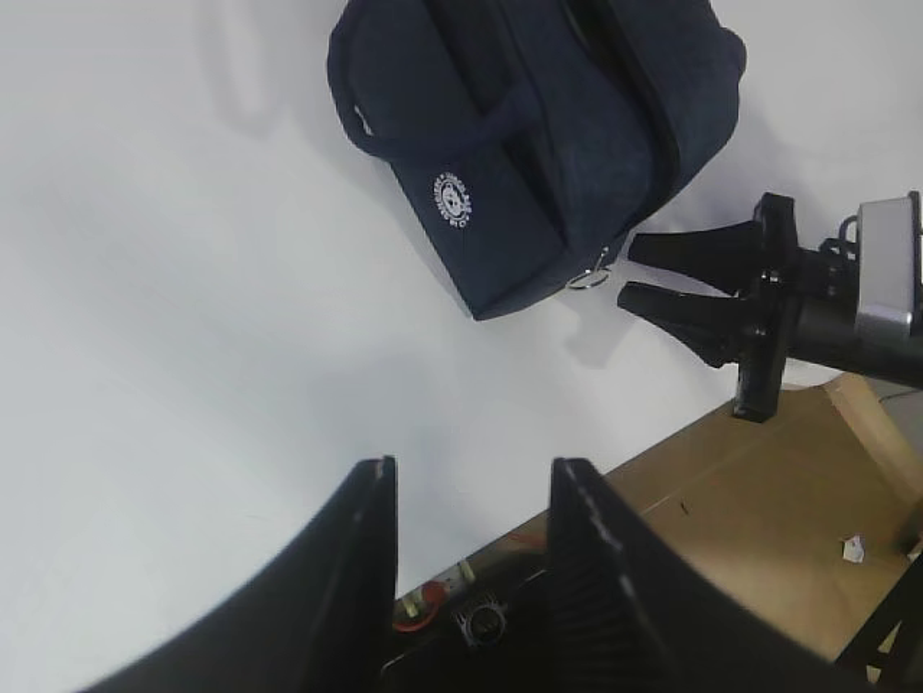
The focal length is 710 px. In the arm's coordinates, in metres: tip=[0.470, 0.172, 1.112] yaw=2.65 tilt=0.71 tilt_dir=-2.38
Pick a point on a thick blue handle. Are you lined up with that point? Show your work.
Thick blue handle: at (517, 111)
Where the gripper would land if lowered vertically: (323, 541)
Gap right in the picture ≈ 0.058 m
Gap up in the picture ≈ 0.183 m
Picture right, in the arm's axes = (cos(yaw), sin(yaw)) = (cos(2.65), sin(2.65)) = (-0.882, 0.472)
Picture up, in the arm's axes = (-sin(yaw), cos(yaw)) = (-0.472, -0.882)
Move = gap right * picture right + gap up * picture up = 0.058 * (-0.882, 0.472) + 0.183 * (-0.472, -0.882) = (-0.138, -0.134) m
New position = tip + move = (0.470, 0.172) + (-0.138, -0.134) = (0.332, 0.038) m
Length of the move = sqrt((-0.138)^2 + (-0.134)^2) = 0.192 m
Lined up (within 0.02 m)? 0.192 >= 0.02, so no
